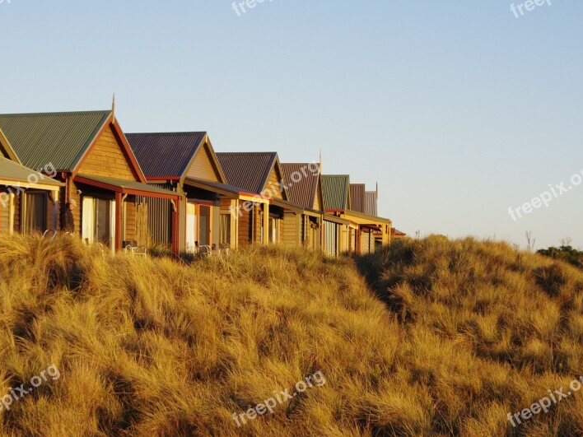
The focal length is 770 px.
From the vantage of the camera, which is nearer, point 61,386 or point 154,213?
point 61,386

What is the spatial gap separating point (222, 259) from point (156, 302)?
10.3 ft

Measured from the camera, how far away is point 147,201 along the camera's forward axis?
928 inches

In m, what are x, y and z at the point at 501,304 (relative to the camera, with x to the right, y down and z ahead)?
(4.06, 1.66, 14.97)

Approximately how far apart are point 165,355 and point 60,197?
10384 millimetres

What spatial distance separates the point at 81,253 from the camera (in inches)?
522

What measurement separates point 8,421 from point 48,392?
0.66 meters

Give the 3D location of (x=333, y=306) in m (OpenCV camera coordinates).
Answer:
(0.73, 1.52, 13.32)

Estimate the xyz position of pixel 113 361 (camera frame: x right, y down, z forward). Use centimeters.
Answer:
(-228, 183, 990)

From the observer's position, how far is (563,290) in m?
16.2

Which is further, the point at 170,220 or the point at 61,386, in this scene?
the point at 170,220

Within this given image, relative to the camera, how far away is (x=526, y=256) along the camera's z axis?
60.5ft

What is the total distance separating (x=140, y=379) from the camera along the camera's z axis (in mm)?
9348

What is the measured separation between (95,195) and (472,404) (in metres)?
13.7

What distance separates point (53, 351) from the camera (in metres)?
9.96

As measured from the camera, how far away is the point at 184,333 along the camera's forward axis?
11.0 m

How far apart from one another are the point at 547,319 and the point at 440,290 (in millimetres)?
2346

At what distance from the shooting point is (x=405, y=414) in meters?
8.77

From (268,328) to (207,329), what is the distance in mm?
980

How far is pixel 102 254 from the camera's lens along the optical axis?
13.3m

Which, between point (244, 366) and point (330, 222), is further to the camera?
point (330, 222)

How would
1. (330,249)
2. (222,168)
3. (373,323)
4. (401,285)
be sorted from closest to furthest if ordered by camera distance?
(373,323) < (401,285) < (222,168) < (330,249)

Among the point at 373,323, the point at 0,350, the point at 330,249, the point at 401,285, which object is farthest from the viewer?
the point at 330,249
